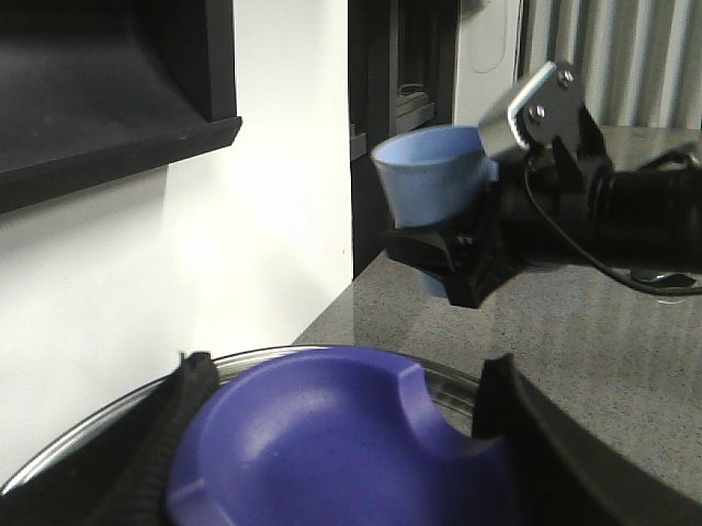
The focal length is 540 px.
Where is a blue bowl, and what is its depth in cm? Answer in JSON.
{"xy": [327, 437], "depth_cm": 10.2}
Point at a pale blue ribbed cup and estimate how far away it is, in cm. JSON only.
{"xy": [432, 169], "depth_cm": 33.4}
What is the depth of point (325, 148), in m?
0.710
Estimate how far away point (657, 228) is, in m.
0.280
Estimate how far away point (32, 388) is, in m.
0.360
